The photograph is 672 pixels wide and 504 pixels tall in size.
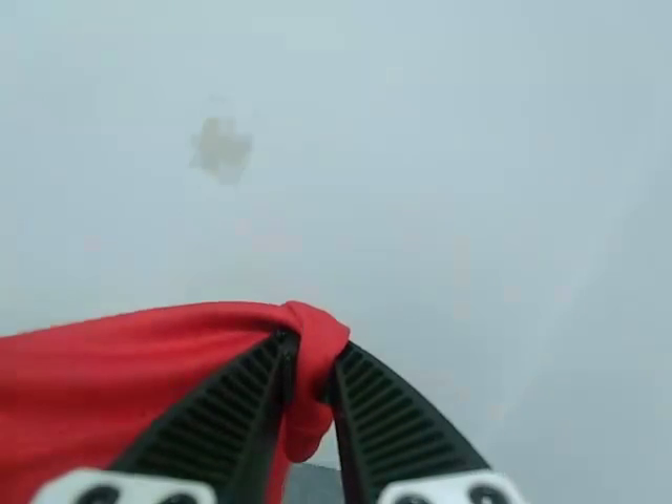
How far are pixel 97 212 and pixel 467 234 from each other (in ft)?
1.46

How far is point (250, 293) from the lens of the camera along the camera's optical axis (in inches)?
23.55

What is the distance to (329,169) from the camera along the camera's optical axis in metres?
0.56

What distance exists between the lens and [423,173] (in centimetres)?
57.7

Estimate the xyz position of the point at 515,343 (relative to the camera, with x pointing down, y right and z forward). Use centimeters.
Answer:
(13.3, 24.6, 69.3)

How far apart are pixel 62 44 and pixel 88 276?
24.9 cm

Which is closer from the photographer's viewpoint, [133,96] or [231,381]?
[231,381]

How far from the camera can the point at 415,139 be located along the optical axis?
560mm

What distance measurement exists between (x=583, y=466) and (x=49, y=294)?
0.72 meters

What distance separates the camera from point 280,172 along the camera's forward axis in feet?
1.82

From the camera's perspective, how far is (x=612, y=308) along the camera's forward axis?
0.63 metres

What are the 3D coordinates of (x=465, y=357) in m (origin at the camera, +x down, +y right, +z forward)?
(0.152, 0.173, 0.688)

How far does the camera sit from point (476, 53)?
533 mm

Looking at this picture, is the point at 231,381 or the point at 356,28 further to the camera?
the point at 356,28

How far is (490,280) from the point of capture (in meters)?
0.65

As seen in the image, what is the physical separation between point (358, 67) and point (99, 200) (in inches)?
12.66

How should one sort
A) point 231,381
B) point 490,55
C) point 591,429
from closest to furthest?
point 231,381, point 490,55, point 591,429

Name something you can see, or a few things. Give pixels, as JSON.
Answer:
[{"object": "red shirt", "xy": [126, 369]}]
